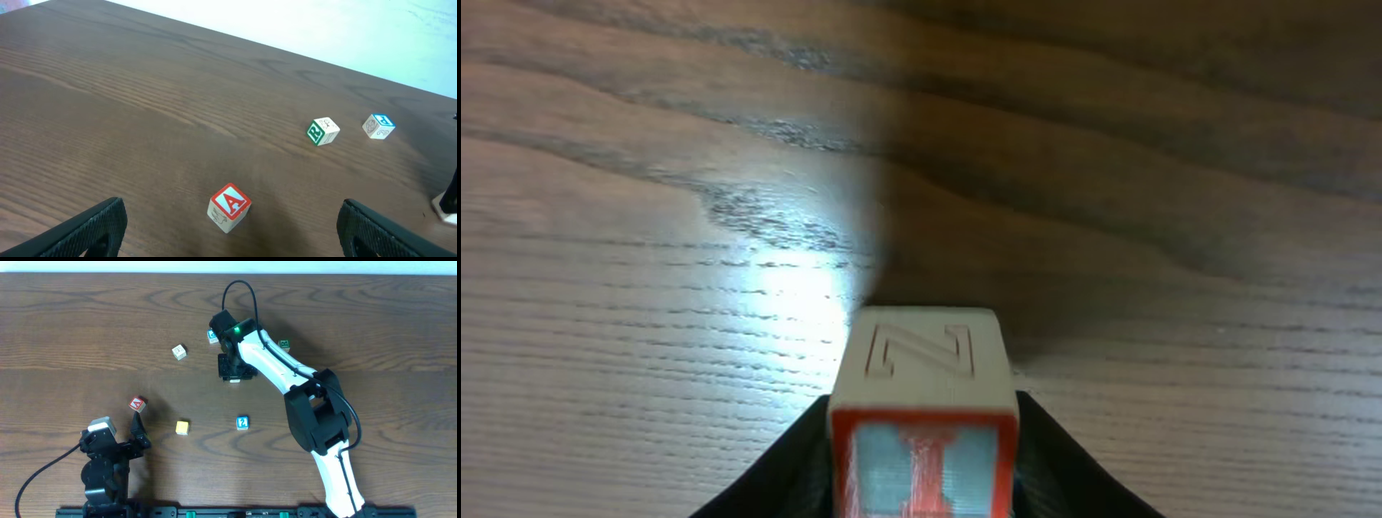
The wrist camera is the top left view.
<question>Would a ruler show the light blue block at (x=378, y=126) as wider than 1 inch? Answer yes or no.</question>
<answer>yes</answer>
<question>What depth does the camera see the light blue block at (x=378, y=126) at in inches? Don't use digits.</question>
<answer>fourteen inches</answer>
